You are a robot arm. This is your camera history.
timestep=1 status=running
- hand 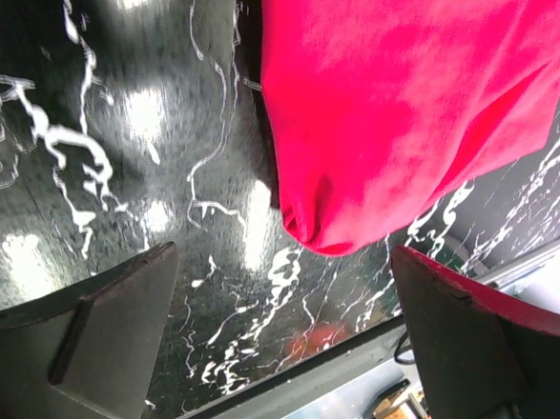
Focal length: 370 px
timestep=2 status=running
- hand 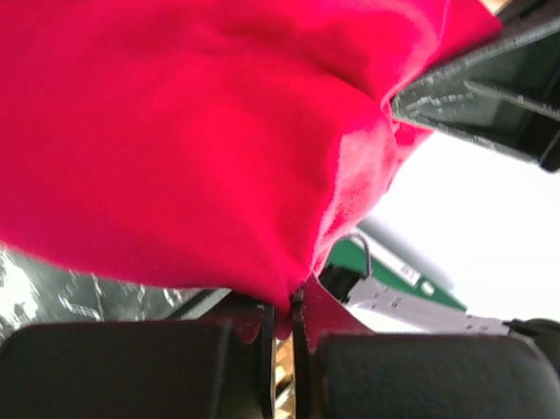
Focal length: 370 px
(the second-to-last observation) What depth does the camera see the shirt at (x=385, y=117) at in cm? About 15.3 cm.
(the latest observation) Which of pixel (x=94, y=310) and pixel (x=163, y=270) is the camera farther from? Pixel (x=94, y=310).
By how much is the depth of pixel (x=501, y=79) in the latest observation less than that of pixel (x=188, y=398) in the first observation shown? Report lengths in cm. 16.4 cm.
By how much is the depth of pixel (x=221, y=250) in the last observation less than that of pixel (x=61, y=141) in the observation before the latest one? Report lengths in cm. 2.1 cm.
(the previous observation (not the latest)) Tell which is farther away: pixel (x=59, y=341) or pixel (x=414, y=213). Pixel (x=414, y=213).
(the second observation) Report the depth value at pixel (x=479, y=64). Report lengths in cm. About 15.5 cm.
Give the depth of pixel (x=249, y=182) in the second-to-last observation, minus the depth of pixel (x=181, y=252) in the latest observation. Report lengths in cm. 7.6 cm.
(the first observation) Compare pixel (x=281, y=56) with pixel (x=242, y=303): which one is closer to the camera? Pixel (x=281, y=56).
